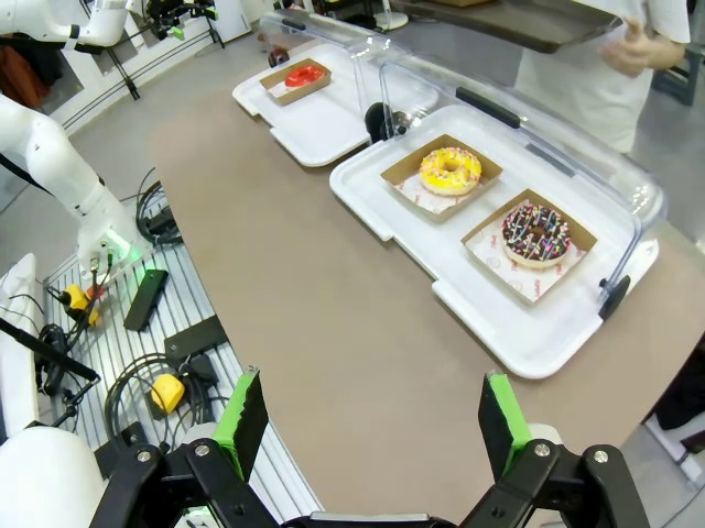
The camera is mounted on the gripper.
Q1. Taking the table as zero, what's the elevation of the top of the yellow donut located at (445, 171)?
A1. 0.041 metres.

